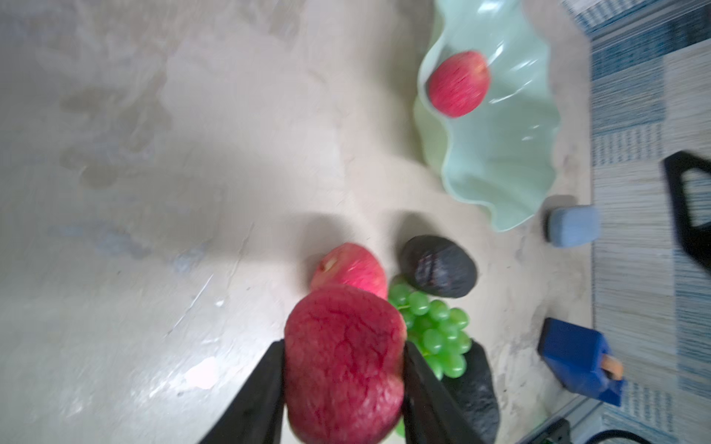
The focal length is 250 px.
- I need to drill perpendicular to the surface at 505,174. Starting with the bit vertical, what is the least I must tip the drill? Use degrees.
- 59 degrees
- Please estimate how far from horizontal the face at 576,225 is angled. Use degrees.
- 7 degrees
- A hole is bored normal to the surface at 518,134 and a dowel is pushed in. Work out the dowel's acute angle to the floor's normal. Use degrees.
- 53 degrees
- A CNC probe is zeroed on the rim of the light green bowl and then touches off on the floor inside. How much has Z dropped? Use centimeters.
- 6.2 cm
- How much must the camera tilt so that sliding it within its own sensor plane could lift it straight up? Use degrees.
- 56 degrees
